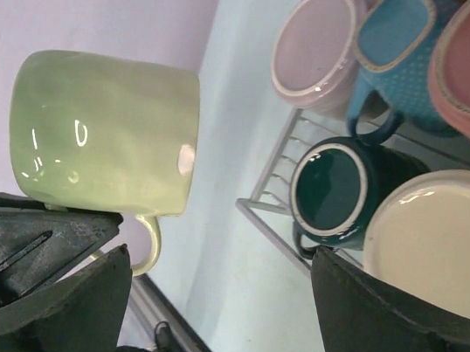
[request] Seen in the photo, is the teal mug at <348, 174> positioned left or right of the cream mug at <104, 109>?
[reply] right
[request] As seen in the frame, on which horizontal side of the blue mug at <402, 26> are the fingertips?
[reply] left
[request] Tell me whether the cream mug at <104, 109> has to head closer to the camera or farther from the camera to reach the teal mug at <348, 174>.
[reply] farther
